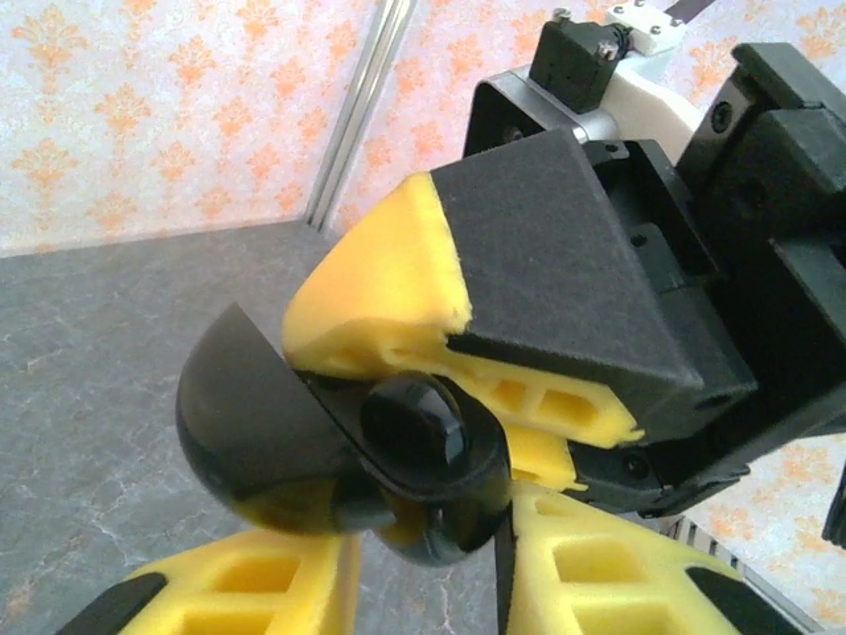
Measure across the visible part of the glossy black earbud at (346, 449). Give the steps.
Actual span ≈ 4.9 cm
Endpoints: (178, 391), (508, 505)
Span in pixels = sqrt((508 - 178)^2 + (505 - 391)^2) = 349 px
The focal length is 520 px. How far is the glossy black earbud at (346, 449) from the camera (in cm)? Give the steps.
Distance = focal length * actual span / span in pixels = 520 * 4.9 / 349 = 7.3 cm
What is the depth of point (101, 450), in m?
0.425
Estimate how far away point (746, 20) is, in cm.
53.6
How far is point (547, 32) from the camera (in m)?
0.144
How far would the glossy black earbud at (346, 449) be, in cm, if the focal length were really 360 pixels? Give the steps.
Distance = focal length * actual span / span in pixels = 360 * 4.9 / 349 = 5.1 cm
